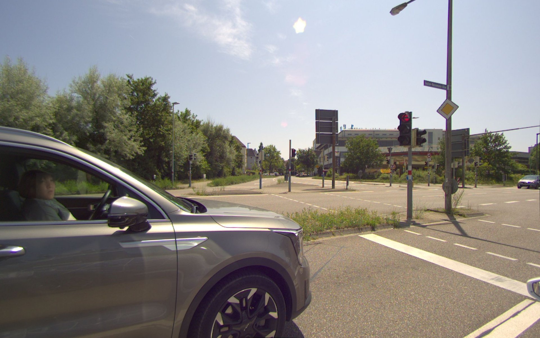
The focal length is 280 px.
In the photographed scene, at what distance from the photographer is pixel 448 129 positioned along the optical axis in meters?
33.7

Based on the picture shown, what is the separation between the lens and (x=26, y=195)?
2299 millimetres

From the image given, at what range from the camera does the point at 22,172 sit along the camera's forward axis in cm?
231

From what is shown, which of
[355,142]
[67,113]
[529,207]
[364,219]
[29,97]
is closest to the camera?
[364,219]

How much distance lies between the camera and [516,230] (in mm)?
7373

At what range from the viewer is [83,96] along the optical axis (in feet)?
68.8

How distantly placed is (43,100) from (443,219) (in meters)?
23.8

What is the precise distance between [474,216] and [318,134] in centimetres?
1601

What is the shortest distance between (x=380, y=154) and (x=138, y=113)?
51545 mm

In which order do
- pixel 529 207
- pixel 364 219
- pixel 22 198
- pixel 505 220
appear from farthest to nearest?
pixel 529 207 > pixel 505 220 > pixel 364 219 > pixel 22 198

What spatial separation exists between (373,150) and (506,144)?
2246 centimetres

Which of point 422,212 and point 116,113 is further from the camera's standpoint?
point 116,113

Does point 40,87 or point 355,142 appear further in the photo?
point 355,142

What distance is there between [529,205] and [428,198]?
4.20 m

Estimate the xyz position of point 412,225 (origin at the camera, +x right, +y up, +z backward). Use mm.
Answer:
(3916, -1463, -7731)

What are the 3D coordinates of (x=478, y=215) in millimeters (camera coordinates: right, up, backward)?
(7244, -1495, -9727)

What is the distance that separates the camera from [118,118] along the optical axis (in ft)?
74.8

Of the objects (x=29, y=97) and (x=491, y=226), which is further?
(x=29, y=97)

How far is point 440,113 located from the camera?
36.0 ft

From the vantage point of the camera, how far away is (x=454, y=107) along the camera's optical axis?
34.8ft

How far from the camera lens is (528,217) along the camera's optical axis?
9.44 metres

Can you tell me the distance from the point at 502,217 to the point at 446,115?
400cm

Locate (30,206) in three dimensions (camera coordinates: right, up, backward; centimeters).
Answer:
(-193, -27, -221)
